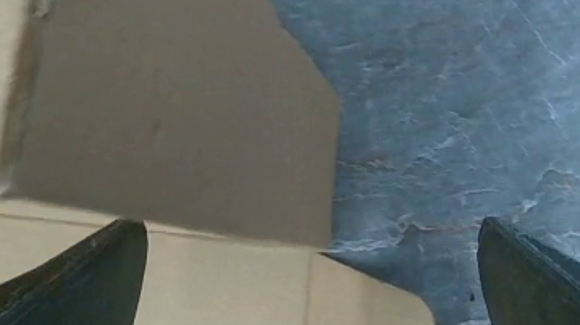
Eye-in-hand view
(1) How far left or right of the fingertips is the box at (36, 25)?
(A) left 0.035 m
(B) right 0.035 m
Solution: (A) left 0.035 m
